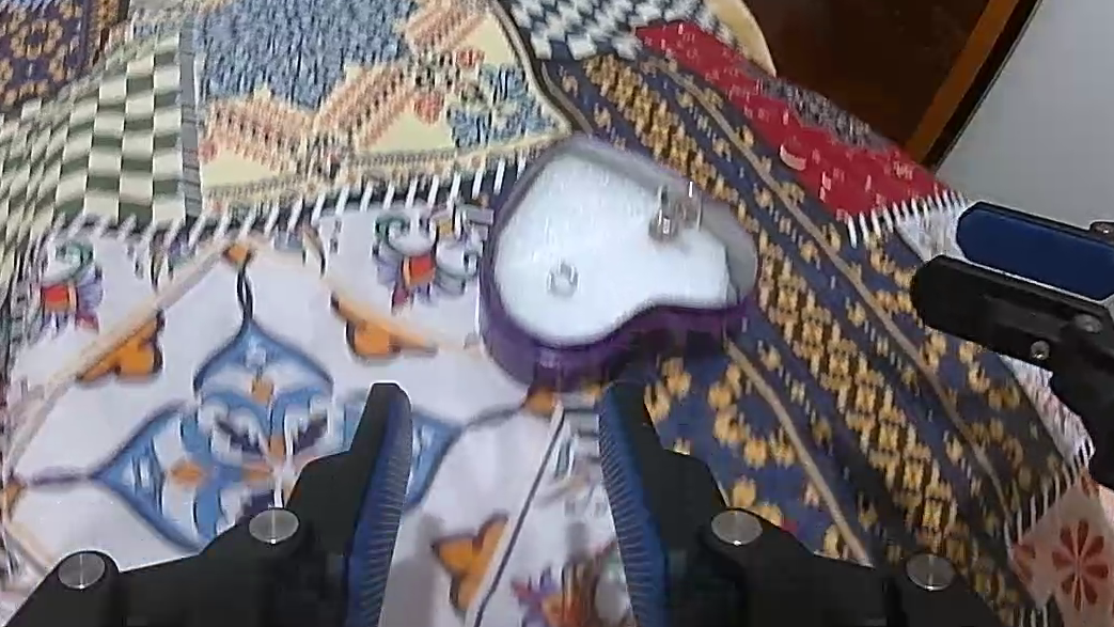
Find the distance between the purple heart-shaped box and the camera. Answer in centimetres. 25.9
Find the distance between the patchwork bedspread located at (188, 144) and the camera. Answer in centimetres. 26.9
the purple heart-shaped box how wide
Answer in centimetres. 9.2
What's the distance between the patchwork bedspread located at (188, 144) and the purple heart-shaped box located at (592, 192)? Answer in centimetres. 17.9
